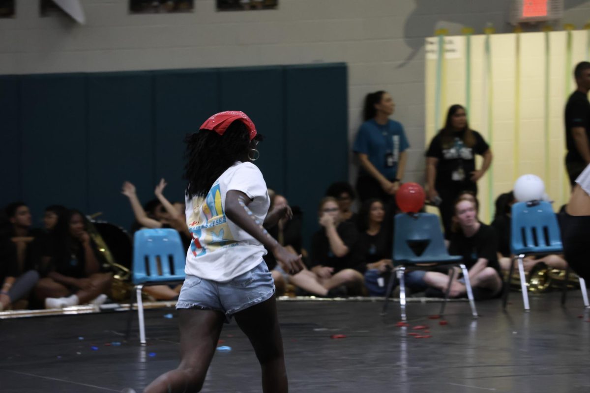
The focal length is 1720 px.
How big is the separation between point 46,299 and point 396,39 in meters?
6.38

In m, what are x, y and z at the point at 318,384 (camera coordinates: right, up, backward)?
(0.14, -1.14, -10.35)

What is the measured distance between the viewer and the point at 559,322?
1477 cm

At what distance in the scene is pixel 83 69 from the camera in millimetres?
22106

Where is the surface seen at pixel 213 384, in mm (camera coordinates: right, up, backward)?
(-497, -1152, -10493)

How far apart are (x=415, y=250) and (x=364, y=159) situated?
12.5 ft

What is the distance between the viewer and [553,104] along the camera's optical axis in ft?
69.4

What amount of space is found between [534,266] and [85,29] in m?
7.04

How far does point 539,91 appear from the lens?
21.1 meters

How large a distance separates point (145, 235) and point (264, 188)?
763 cm

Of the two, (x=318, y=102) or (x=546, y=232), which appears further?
(x=318, y=102)

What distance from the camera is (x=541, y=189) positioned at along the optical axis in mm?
17966

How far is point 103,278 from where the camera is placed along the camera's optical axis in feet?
58.6

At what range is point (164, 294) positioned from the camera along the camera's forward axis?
18.5 metres

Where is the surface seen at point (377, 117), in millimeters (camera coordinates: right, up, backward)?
(1012, 970, -20970)

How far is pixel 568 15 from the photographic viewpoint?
831 inches

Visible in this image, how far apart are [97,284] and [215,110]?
4568 mm

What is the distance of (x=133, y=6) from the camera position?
2199 centimetres

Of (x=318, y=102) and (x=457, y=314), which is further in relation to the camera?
(x=318, y=102)

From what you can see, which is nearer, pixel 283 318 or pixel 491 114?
pixel 283 318

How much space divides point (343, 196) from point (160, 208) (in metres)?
2.18
